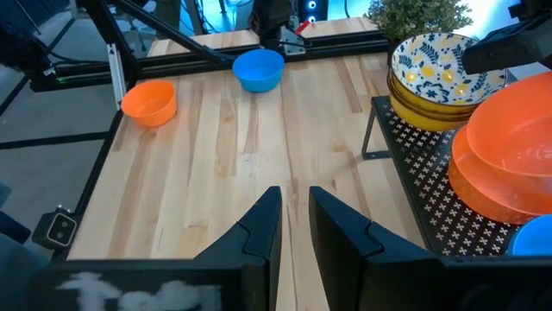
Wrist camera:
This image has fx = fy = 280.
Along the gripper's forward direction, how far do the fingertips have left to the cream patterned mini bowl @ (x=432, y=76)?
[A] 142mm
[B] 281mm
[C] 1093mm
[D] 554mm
B
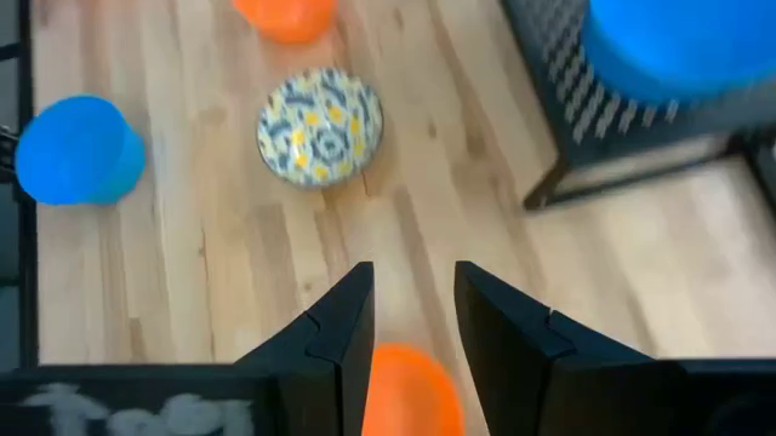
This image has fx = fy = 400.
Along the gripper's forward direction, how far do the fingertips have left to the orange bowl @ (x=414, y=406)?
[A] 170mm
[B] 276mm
A
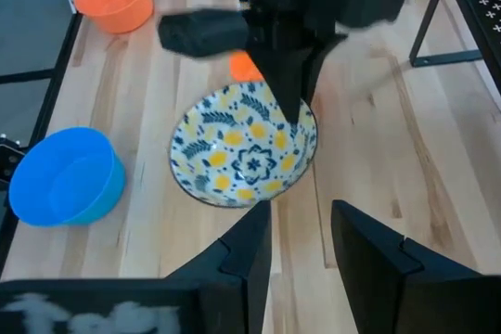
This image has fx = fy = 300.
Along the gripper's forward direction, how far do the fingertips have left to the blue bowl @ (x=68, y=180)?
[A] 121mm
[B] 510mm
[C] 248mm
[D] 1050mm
C
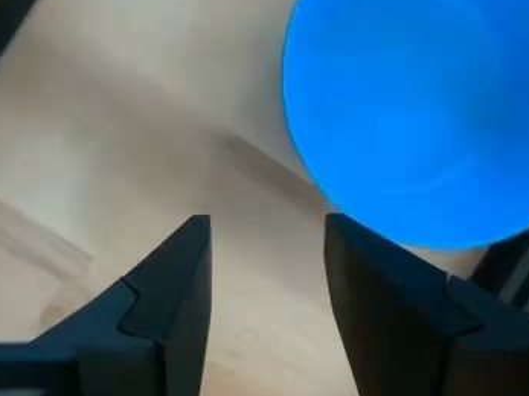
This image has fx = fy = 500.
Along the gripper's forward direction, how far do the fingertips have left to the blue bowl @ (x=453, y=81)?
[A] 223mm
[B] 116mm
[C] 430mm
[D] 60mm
B
